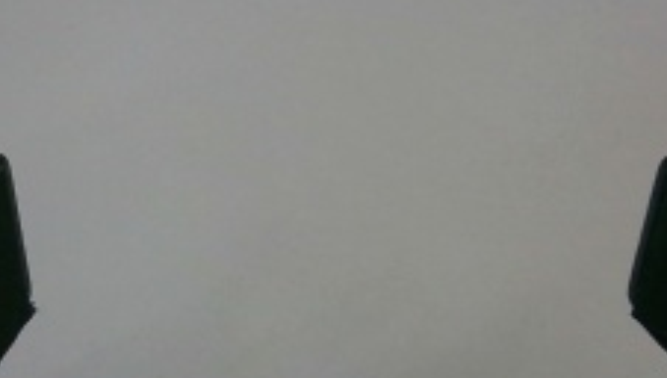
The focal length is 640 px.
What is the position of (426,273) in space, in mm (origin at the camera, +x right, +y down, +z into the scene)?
(29, 27, 206)

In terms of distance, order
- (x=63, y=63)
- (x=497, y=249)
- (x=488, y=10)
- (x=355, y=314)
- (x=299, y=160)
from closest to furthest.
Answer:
(x=355, y=314) → (x=497, y=249) → (x=299, y=160) → (x=63, y=63) → (x=488, y=10)

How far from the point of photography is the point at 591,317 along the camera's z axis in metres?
0.20

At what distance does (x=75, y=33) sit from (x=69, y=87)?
0.05m

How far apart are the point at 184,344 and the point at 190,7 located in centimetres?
20.2

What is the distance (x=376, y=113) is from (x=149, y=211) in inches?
4.01

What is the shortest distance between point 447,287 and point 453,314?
10 mm

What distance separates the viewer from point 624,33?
0.32m

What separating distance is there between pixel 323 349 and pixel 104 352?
0.204ft

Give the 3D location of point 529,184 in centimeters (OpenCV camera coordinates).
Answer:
(7.1, -0.1, 24.0)

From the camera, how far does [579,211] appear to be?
230mm

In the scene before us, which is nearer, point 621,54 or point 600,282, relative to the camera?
point 600,282

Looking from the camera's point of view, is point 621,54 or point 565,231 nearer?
point 565,231

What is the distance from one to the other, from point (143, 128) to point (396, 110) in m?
0.10

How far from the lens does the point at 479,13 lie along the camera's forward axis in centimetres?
33.3

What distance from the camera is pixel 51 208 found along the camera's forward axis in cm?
21.6

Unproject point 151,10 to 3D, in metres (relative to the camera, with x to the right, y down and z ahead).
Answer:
(-0.092, -0.091, 0.322)

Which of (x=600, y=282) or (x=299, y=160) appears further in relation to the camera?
(x=299, y=160)

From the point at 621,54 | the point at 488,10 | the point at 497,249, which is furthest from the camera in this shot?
the point at 488,10

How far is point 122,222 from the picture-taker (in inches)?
8.41

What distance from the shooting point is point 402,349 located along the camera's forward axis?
18.3 centimetres

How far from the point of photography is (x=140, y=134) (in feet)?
0.82

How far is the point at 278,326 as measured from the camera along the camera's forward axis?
0.613ft
